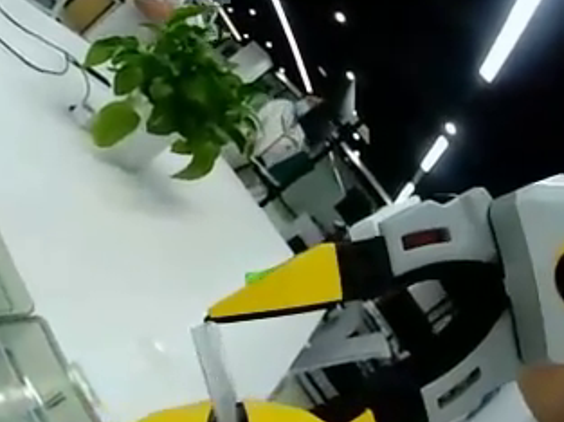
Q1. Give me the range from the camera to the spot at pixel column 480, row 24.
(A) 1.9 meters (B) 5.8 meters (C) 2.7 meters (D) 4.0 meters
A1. C

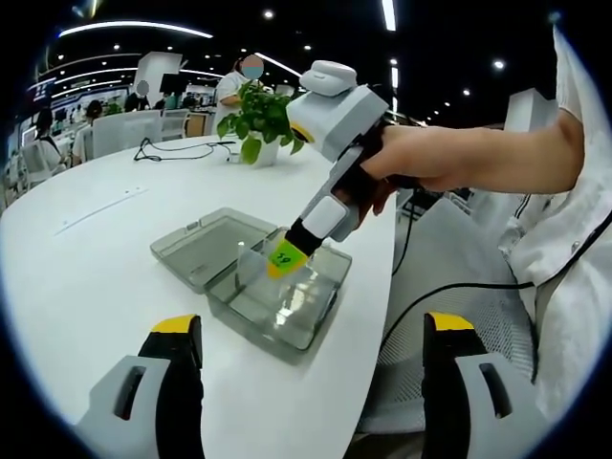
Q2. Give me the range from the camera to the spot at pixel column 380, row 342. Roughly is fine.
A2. 0.2 meters

